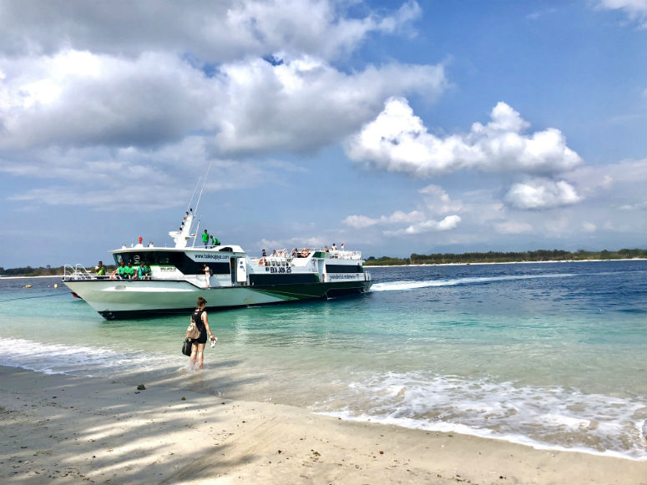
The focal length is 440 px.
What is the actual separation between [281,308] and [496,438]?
24.9 m

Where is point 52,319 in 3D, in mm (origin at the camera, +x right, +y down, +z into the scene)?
(-16704, 4729, 26828)

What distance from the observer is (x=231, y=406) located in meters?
7.81

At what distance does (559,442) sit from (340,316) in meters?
19.2

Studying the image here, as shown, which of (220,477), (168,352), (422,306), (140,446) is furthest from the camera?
(422,306)

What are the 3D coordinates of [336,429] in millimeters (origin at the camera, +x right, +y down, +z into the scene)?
(205, 2873, 6695)

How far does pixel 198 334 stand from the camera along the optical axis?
10875 mm

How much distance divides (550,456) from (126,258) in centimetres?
2452

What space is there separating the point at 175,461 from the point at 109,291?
20.9 m

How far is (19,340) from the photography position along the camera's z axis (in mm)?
18156

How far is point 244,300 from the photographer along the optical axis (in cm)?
2944

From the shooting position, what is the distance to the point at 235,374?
10820 mm

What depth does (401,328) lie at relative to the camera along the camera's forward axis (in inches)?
770

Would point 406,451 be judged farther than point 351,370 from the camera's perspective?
No

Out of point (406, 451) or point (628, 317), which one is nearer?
point (406, 451)

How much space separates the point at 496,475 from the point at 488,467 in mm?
216

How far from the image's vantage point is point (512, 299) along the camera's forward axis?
34719 millimetres

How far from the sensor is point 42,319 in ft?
88.1

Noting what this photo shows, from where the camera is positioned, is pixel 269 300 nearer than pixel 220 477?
No

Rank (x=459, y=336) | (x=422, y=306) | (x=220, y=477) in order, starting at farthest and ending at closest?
1. (x=422, y=306)
2. (x=459, y=336)
3. (x=220, y=477)

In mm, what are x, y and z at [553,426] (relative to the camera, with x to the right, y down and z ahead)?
(3676, 2954, 6977)

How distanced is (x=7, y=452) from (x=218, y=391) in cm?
414

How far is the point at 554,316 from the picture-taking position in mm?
23047
